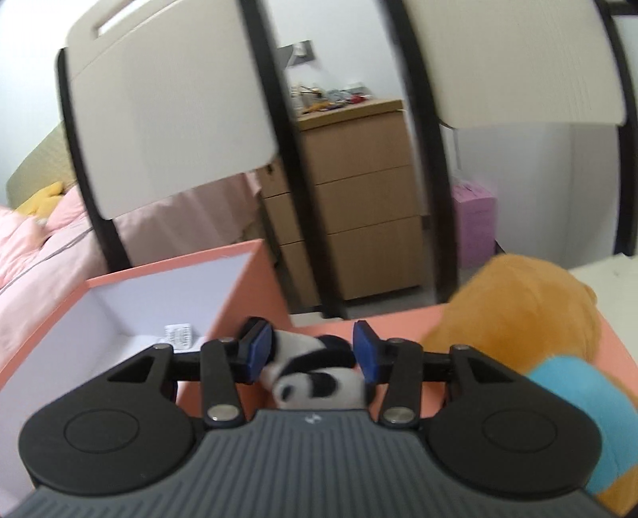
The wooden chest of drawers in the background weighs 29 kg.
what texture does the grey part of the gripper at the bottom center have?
It has a ribbed texture with parallel ridges.

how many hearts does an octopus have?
An octopus has three hearts.

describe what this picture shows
A gripper's two black fingers are in front of a black and white plush toy beside an open pink box, with another plush on the right and chairs, a bed and a chest of drawers behind.

Work out how far the pink box at column 255, row 287 is from the camera's viewpoint. A rough figure will do.
25cm.

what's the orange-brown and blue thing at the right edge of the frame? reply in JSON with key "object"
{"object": "plush toy"}

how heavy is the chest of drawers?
The chest of drawers weighs 29 kg.

